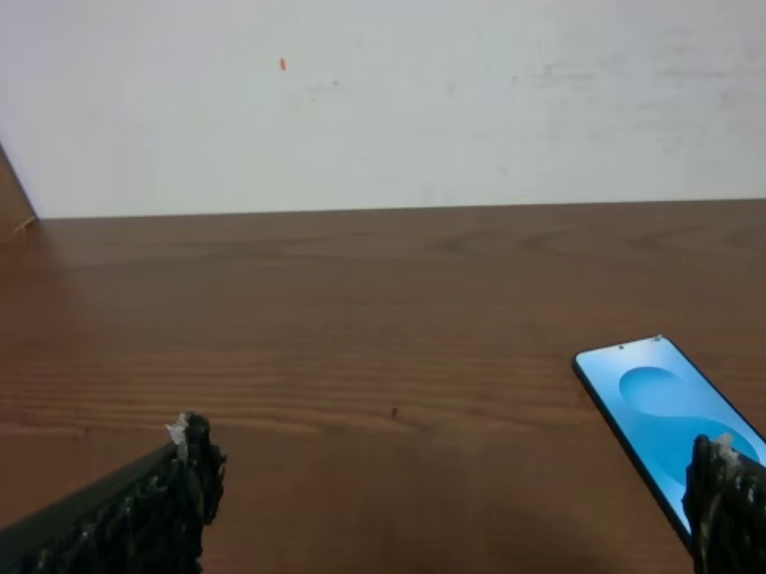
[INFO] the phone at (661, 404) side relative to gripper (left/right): right
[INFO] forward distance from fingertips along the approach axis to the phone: 0.19 m
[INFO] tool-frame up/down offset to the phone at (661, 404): down by 0.13 m
